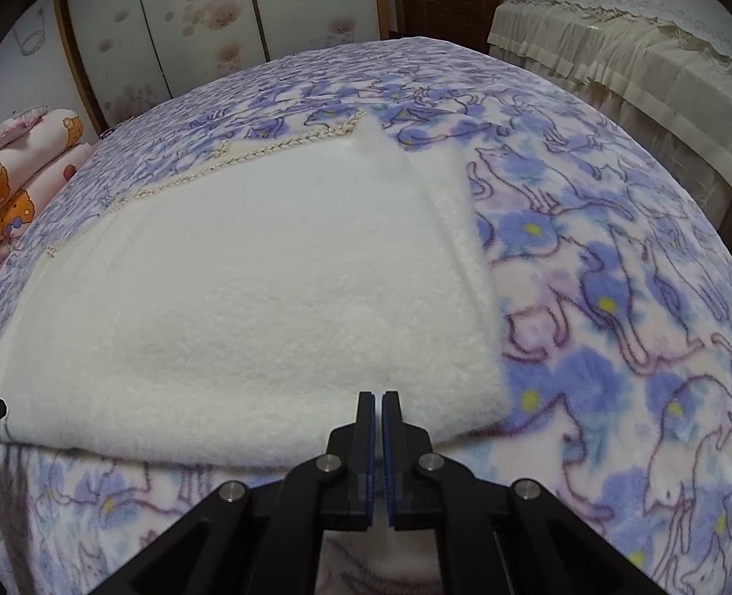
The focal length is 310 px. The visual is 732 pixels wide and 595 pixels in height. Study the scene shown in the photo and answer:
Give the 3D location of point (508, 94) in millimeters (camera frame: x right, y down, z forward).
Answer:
(210, -313, 364)

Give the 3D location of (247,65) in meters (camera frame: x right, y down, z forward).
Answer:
(-0.750, -1.465, 1.454)

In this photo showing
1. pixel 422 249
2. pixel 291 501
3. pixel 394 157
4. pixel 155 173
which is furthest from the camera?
pixel 155 173

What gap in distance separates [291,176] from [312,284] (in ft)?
0.413

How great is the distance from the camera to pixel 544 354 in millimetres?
143

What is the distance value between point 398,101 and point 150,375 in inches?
16.98

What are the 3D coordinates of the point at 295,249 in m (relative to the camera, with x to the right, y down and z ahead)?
(-0.041, -0.028, 0.179)

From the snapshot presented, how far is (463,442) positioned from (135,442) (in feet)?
0.549

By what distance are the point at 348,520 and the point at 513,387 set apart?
0.109m

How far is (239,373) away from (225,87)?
108.2cm

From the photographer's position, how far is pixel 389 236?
0.572 feet

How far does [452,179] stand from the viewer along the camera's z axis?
202 mm

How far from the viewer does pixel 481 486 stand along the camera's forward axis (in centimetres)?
6.7

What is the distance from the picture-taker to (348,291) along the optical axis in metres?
0.155

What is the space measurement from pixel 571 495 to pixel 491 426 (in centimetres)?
5.6

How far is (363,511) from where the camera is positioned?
61 mm

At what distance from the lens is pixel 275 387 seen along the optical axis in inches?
5.26

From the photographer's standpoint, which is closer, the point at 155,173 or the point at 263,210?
the point at 263,210

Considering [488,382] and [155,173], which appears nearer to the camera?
[488,382]

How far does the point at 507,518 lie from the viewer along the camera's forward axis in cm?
5.6

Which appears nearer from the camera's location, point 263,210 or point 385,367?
point 385,367

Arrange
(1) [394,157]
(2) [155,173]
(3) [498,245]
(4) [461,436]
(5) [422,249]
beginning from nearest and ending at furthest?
1. (4) [461,436]
2. (5) [422,249]
3. (3) [498,245]
4. (1) [394,157]
5. (2) [155,173]

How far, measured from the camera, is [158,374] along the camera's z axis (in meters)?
0.136
